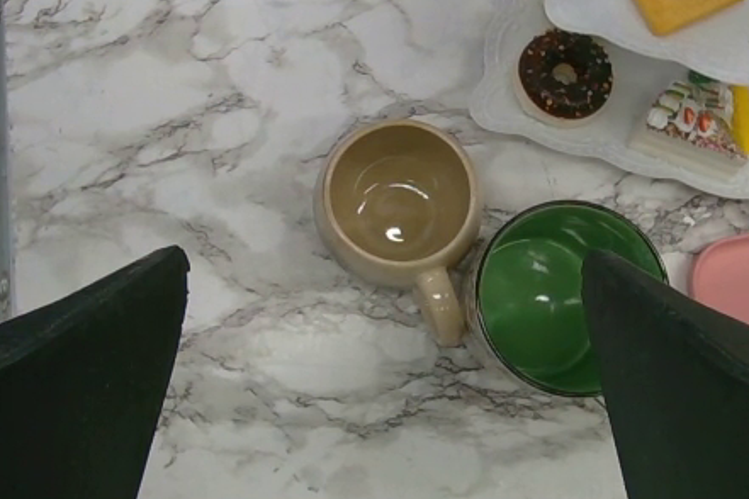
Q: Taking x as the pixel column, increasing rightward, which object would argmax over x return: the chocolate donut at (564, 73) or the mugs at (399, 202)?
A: the chocolate donut
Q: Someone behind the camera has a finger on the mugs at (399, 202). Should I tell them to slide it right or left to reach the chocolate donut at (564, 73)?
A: right
